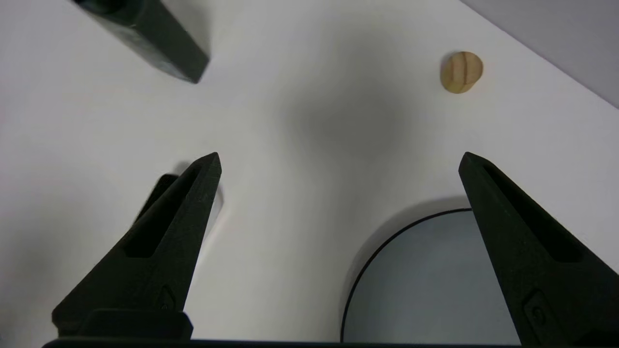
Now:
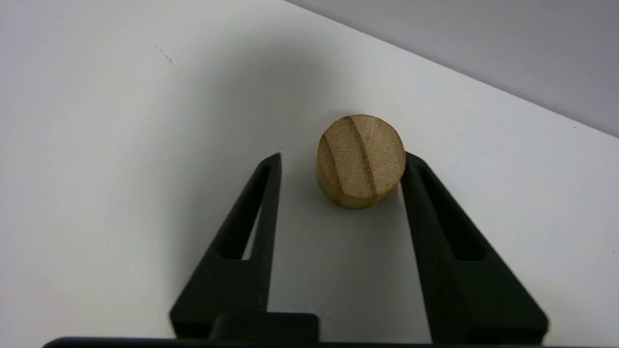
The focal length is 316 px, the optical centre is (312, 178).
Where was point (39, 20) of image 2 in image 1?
out of view
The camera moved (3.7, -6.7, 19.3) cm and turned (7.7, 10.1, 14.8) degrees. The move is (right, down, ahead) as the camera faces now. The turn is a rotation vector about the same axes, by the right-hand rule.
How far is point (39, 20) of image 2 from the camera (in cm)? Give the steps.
In image 1: out of view, so can't triangulate
Depth ≈ 18.4 cm
